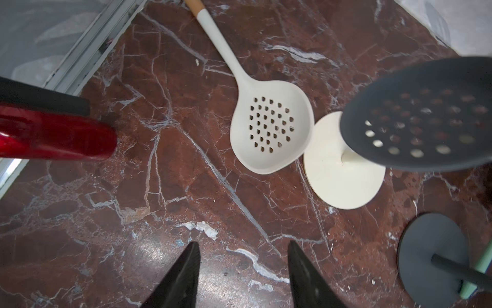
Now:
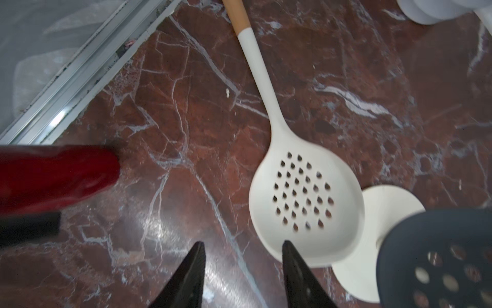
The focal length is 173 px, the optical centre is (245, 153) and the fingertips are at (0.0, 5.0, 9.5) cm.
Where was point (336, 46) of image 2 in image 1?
[274, 15]
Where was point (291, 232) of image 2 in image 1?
[268, 154]
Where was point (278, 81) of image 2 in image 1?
[235, 47]
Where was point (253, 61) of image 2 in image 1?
[213, 34]
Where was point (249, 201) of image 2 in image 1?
[231, 143]
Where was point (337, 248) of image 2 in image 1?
[299, 146]
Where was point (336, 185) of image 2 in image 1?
[293, 107]
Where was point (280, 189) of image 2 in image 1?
[254, 128]
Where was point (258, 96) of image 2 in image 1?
[222, 60]
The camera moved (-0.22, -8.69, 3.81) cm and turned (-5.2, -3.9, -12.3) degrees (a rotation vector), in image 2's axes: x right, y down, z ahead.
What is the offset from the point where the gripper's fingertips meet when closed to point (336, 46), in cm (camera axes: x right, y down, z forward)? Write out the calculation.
Match in image 1: (274, 15)
Lens distortion: small, but non-square pixels can throw off triangulation
Depth: about 20.4 cm
Right of the camera: about 10.9 cm
Down from the camera: about -11.9 cm
From the fingertips = (right, down, depth) - fingertips = (10.9, -11.9, 20.4) - (0.0, 5.0, 9.5) = (10.9, -16.9, 10.9) cm
Would the fingertips close on that exact spot? no
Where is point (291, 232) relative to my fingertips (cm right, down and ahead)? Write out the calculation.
Match in image 1: (268, 154)
Lens distortion: small
Corrected for the turn = (268, 154) rotated by (5.2, 3.9, 12.3) degrees = (281, 145)
Disparity in y = 145 - 232 = -87 px
Pixels from centre = 145 - 153 = -8 px
Depth = (focal length * move down - pixels from centre * move ahead) / disparity = (173 * (-8.69) - (-8) * 3.81) / (-87) = (-1503.37 - (-30.48)) / (-87) = -1472.89 / (-87) = 16.9 cm
Right of the camera: about 4.6 cm
Down from the camera: about 7.2 cm
From the fingertips = (right, down, depth) - fingertips = (4.6, 7.2, 16.9) - (0.0, 5.0, 9.5) = (4.6, 2.2, 7.4) cm
Would the fingertips close on that exact spot? no
